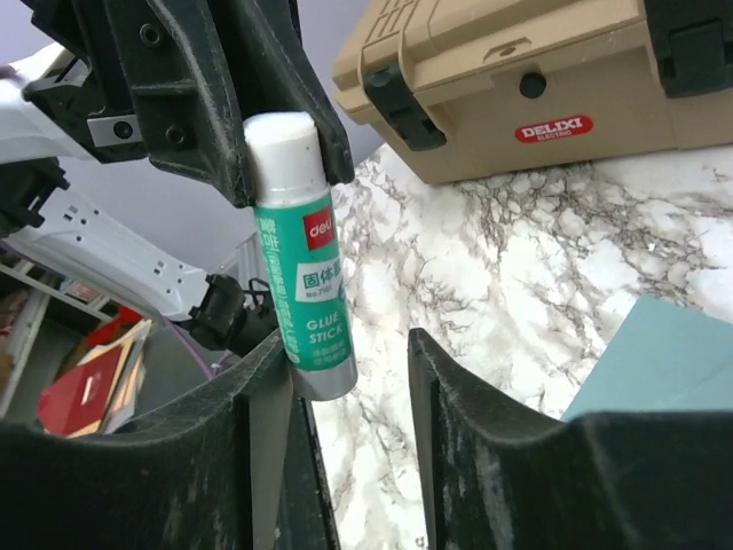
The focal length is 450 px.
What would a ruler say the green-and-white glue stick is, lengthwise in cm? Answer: 7.6 cm.
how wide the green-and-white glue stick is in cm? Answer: 1.7 cm.
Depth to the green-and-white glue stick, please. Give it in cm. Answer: 9.8 cm.
